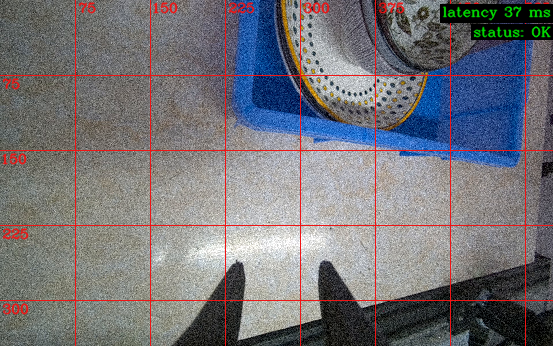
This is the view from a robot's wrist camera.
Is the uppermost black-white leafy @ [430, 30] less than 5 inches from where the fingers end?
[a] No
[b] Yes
a
